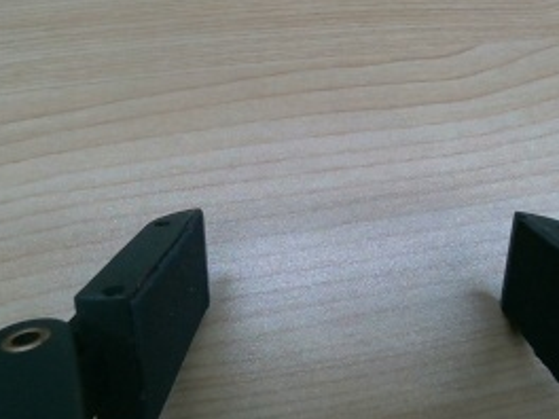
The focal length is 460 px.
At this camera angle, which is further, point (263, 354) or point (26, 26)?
point (26, 26)

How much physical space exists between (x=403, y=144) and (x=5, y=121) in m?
0.114

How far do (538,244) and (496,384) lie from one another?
0.115 feet

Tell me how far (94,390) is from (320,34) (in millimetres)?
124

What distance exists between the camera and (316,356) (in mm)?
99

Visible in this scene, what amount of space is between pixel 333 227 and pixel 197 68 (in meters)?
0.068

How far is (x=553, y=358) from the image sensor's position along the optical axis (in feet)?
0.245

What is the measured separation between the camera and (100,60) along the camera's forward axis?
5.84 inches

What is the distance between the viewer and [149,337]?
67 millimetres

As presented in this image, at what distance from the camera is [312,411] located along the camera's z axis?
9.4cm

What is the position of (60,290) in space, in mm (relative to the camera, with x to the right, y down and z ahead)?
(-51, 19, 111)

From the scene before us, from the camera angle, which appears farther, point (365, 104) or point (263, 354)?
point (365, 104)

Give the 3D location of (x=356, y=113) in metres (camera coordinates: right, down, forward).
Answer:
(0.023, -0.028, 0.132)

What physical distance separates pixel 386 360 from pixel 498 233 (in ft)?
0.143

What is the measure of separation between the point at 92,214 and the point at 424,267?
8.4 centimetres

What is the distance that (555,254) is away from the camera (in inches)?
2.90

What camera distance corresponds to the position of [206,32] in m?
0.152

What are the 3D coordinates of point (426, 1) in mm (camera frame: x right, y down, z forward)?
(51, -72, 156)

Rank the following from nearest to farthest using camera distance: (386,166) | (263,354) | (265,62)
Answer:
(263,354), (386,166), (265,62)

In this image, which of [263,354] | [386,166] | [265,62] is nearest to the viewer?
[263,354]

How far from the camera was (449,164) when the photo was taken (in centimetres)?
12.2

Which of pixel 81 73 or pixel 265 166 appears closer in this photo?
pixel 265 166

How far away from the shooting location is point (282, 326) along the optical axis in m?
0.103
